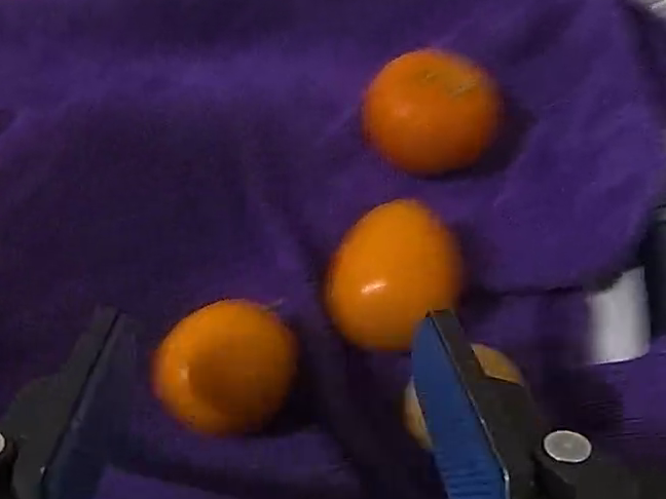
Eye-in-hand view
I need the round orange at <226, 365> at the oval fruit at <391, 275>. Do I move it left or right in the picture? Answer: Right
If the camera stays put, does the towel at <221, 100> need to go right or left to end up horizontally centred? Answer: Right
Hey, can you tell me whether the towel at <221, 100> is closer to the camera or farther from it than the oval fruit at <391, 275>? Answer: Farther
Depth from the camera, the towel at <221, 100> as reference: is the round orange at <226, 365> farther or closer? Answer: Closer
